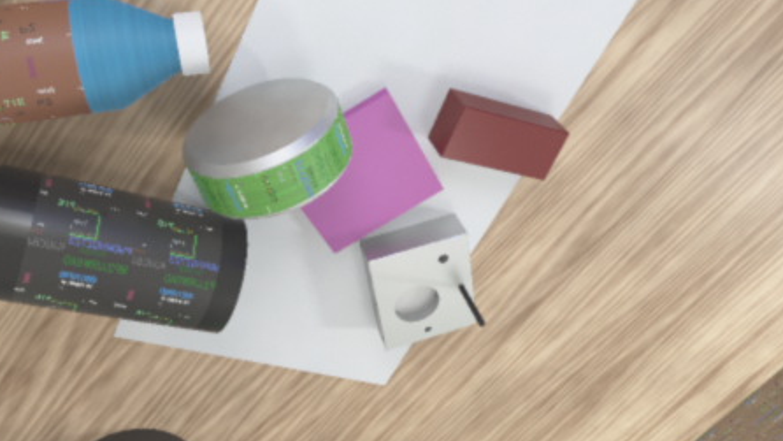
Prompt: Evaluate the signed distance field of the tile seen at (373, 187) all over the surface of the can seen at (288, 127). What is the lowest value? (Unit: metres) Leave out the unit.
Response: 0.010

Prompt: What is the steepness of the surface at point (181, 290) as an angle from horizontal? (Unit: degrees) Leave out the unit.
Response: 13

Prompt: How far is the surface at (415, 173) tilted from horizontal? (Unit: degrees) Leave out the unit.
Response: 0

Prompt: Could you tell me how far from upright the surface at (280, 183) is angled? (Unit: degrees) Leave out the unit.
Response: 90

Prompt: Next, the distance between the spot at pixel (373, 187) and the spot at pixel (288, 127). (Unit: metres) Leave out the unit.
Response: 0.113

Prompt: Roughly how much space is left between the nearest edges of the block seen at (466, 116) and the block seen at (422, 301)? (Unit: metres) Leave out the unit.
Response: 0.049

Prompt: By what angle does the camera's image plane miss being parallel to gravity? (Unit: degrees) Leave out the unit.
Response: 51

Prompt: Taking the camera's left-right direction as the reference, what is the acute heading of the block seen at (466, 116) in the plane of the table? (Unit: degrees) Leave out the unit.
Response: 23

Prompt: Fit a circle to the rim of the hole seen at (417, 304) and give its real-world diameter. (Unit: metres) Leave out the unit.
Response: 0.032

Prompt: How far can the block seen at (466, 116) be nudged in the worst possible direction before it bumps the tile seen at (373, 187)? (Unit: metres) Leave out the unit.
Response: 0.007

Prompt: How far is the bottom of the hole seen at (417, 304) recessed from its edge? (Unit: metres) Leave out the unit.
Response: 0.009

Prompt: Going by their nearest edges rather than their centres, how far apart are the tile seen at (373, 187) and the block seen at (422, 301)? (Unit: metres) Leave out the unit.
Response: 0.006

